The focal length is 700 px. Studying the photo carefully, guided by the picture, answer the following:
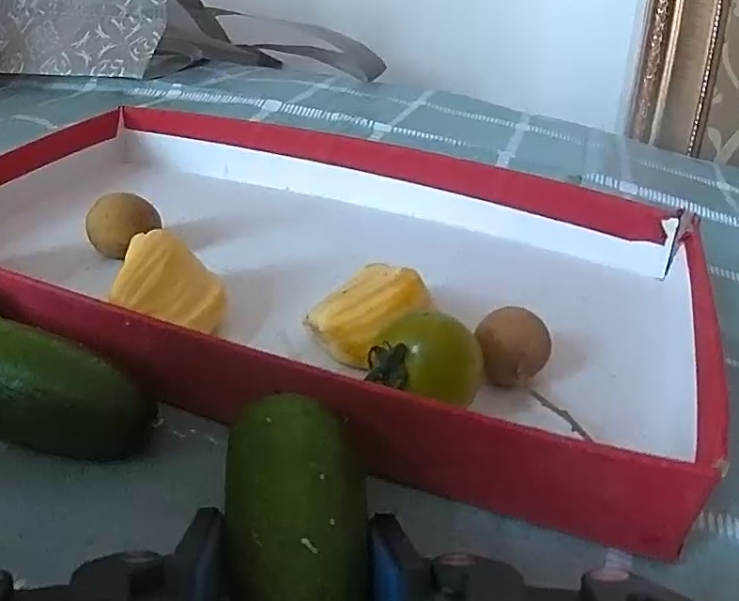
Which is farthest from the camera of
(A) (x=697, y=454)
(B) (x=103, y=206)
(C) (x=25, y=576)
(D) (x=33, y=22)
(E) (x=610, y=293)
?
(D) (x=33, y=22)

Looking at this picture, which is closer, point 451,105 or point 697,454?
point 697,454

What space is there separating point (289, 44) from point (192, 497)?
55.6cm

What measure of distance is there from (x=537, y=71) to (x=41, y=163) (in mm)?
598

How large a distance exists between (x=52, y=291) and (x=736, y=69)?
669mm

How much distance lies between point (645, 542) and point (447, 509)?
0.056 meters

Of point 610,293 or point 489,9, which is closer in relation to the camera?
point 610,293

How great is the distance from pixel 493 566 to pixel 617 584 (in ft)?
0.060

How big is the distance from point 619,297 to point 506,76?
543 mm

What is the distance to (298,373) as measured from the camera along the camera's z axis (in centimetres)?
17.6

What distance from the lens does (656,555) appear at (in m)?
0.170

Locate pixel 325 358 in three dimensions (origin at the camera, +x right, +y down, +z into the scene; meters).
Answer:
(-0.015, 0.020, 0.238)

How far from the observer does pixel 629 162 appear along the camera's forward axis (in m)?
0.528

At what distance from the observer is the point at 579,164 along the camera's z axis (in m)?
0.500

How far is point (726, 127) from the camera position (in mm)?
640

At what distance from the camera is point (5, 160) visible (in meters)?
0.304

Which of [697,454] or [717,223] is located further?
[717,223]

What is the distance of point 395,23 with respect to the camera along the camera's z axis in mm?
786

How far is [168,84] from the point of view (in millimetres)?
558

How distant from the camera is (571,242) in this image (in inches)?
12.92

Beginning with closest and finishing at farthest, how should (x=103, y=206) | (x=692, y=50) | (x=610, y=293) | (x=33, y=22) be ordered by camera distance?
(x=103, y=206), (x=610, y=293), (x=33, y=22), (x=692, y=50)

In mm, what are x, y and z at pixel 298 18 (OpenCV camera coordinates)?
(-81, -349, 812)

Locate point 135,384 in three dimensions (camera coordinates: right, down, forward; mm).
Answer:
(-64, 23, 184)
